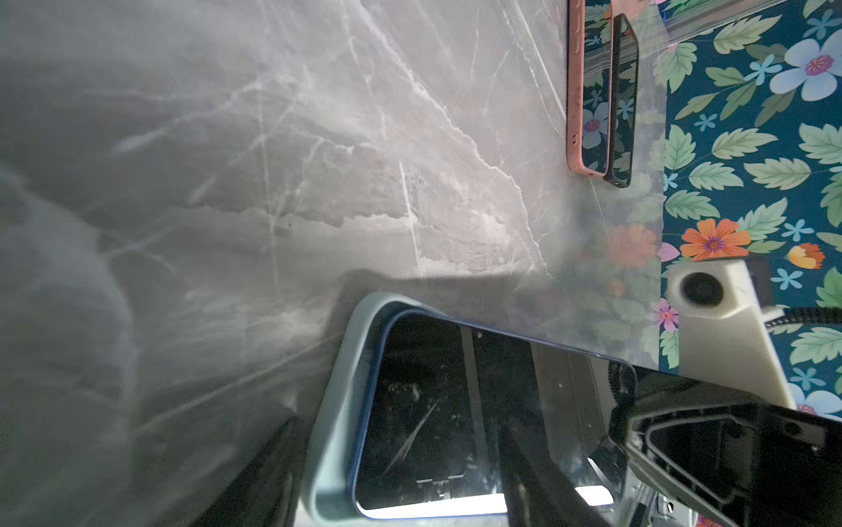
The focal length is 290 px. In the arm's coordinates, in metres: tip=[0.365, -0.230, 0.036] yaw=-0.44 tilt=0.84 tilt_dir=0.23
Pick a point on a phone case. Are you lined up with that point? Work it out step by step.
Phone case: at (334, 388)
Where the gripper would land if lowered straight down: (379, 422)
Offset right in the image ~ -0.012 m
Offset up in the image ~ 0.012 m
Image right, in the arm's axes = (cos(yaw), sin(yaw)) = (cos(-0.44), sin(-0.44)) = (0.905, -0.426)
Image up, in the arm's axes = (-sin(yaw), cos(yaw)) = (0.426, 0.905)
Move = offset right * image right + offset up * image up = -0.012 * (0.905, -0.426) + 0.012 * (0.426, 0.905) = (-0.006, 0.016) m
Goal = tip + move = (0.365, -0.230) + (-0.006, 0.016) = (0.359, -0.214) m
Length of the move = sqrt((-0.006)**2 + 0.016**2) = 0.017 m
Lined up (within 0.02 m)? 0.017 < 0.02, so yes
